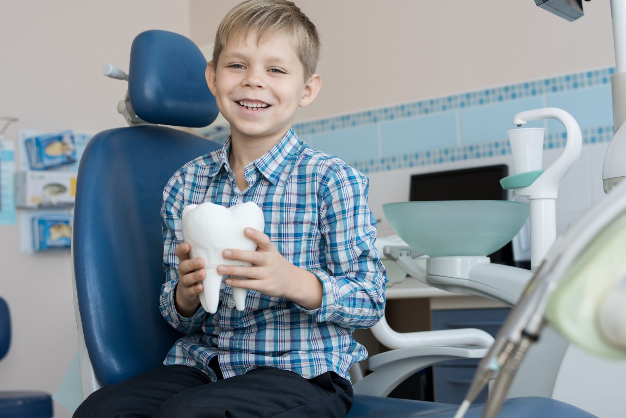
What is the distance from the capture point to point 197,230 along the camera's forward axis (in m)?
0.78

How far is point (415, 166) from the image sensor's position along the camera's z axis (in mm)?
2674

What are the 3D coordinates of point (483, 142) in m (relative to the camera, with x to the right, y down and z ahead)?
(0.65, -0.25, 2.50)

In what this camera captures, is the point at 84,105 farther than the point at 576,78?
Yes

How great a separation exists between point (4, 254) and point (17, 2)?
1.14 m

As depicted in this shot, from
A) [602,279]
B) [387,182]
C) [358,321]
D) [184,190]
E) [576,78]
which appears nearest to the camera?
[602,279]

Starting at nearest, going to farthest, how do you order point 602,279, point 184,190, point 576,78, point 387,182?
point 602,279, point 184,190, point 576,78, point 387,182

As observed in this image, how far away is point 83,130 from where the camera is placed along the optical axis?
10.3ft

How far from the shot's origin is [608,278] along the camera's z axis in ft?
0.99

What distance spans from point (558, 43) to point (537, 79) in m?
0.14

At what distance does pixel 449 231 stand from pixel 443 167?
1591mm

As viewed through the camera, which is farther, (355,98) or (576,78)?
(355,98)

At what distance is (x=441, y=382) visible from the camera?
6.73 ft

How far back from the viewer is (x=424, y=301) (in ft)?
7.71

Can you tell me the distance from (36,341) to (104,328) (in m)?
2.09

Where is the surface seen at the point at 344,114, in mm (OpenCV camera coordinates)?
(137, -419, 2900)

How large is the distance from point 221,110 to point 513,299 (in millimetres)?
553

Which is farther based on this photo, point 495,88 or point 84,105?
point 84,105

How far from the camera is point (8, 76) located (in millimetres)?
2899

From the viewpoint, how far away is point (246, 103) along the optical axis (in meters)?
1.06

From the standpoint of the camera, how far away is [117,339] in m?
1.08

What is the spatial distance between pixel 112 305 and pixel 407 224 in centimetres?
51

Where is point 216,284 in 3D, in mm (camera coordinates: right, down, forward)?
(-116, 92, 787)
